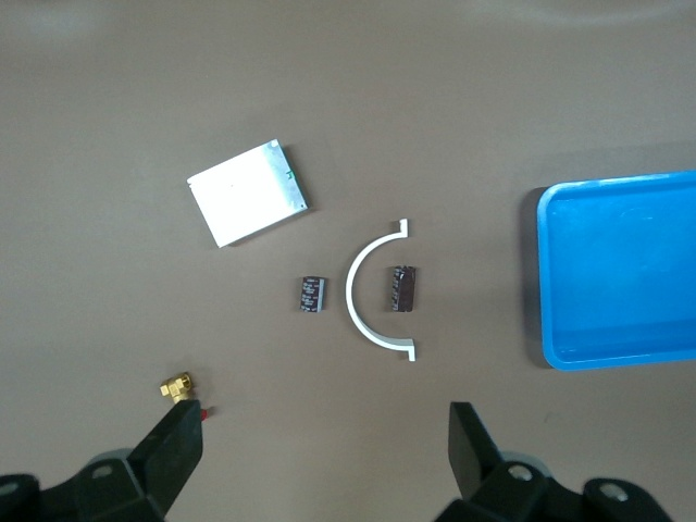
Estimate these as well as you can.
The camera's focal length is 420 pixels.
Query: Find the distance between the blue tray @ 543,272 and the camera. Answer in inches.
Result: The blue tray @ 543,272 sits about 22.6 inches away.
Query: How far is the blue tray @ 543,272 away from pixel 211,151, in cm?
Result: approx 48.6 centimetres
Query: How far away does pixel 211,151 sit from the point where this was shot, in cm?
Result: Pixel 211,151 sits about 58.3 centimetres away.
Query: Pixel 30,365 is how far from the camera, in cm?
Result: Roughly 61.2 centimetres from the viewpoint.
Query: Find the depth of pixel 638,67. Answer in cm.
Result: I'd say 57.8 centimetres.
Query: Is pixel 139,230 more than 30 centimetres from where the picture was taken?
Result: Yes
